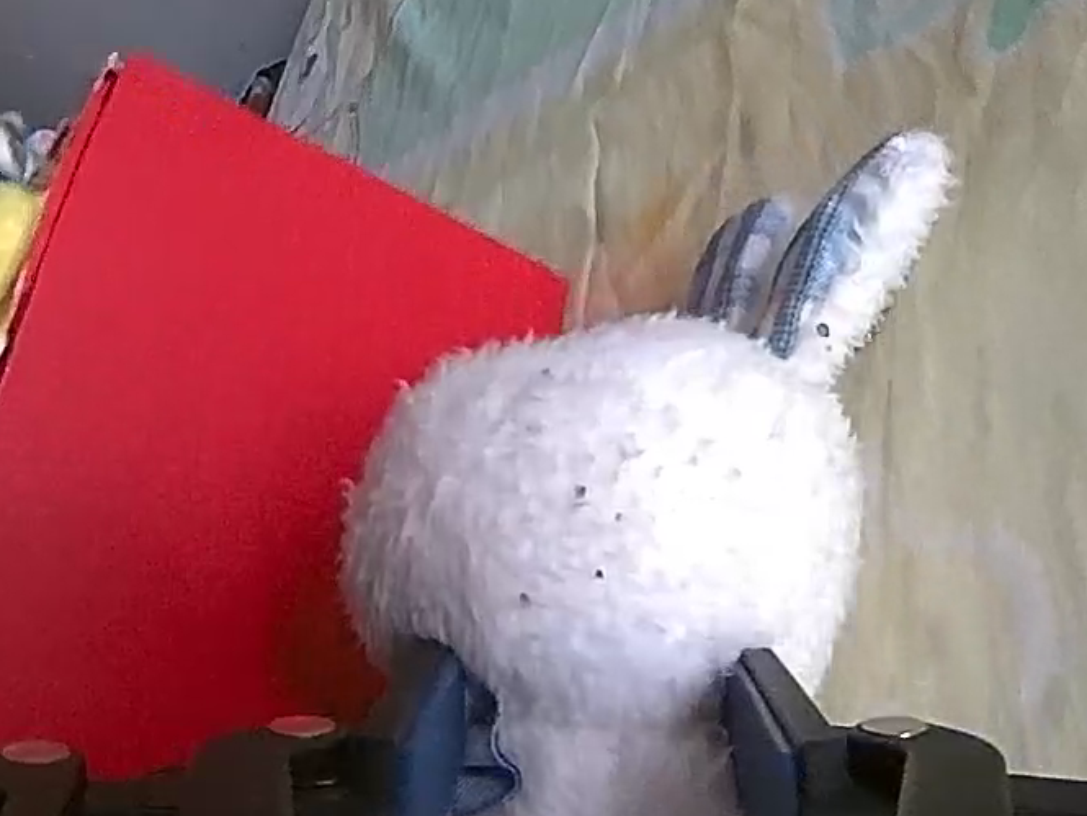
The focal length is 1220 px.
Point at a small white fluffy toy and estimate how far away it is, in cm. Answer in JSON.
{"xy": [602, 512], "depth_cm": 12.9}
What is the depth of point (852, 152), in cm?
24.4
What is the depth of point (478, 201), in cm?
37.8
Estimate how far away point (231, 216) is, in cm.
25.7
